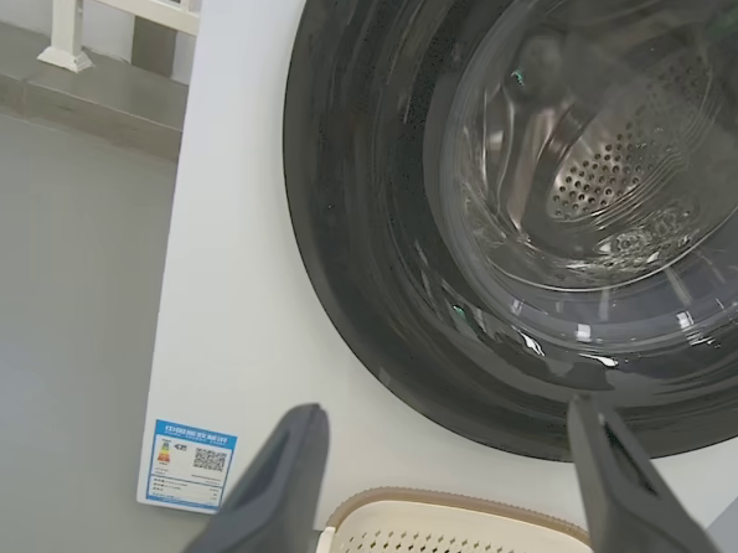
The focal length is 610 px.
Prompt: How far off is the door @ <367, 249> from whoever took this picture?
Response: 402 millimeters.

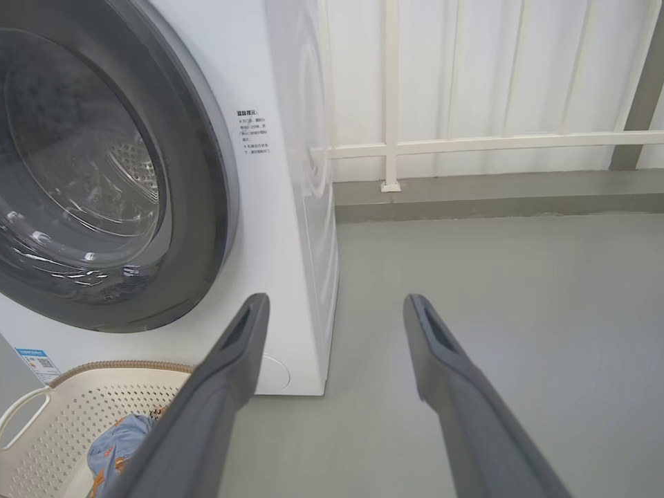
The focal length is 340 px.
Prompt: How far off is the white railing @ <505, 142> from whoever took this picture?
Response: 1060 millimeters.

